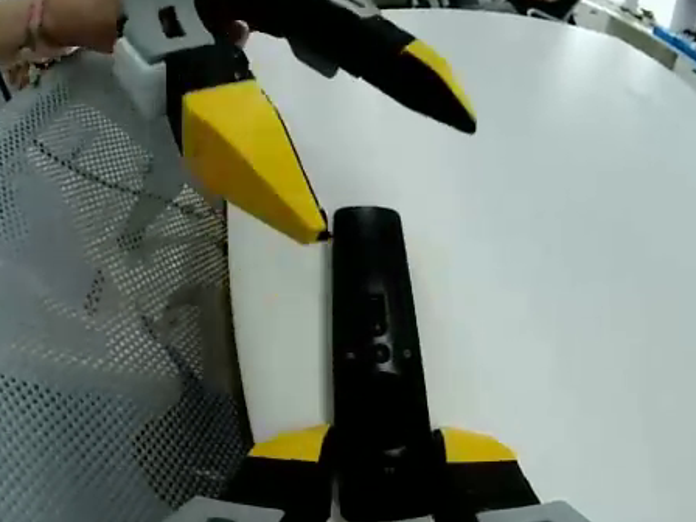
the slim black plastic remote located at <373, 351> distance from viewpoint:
12.2 centimeters
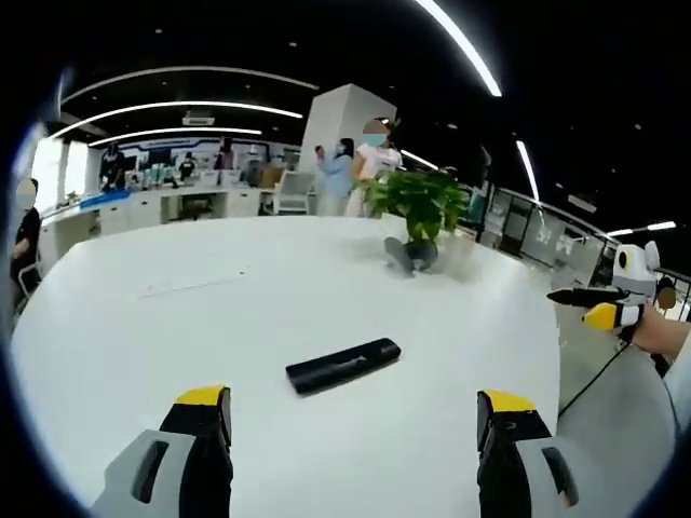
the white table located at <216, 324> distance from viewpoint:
27.8 centimeters
